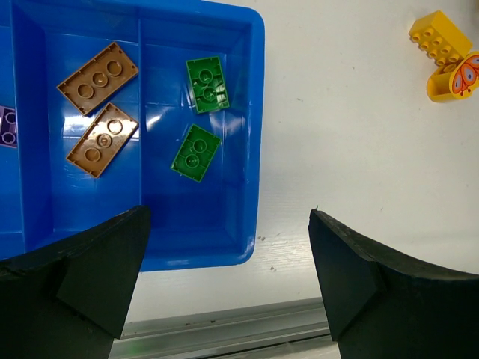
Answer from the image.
Which side of the small purple plastic brick at (x=7, y=114) needs a block so the yellow lego at (x=438, y=37) can't slide sideways into it, right or left, from the camera's view?

right

If the camera turned toward the small purple plastic brick at (x=7, y=114) and badly overshot, from which edge of the view would the small purple plastic brick at (x=7, y=114) leave, right or left?

right

Moving the yellow lego at (x=438, y=37) the least distance sideways to touch a side border, which border, left or right, would it touch?

right

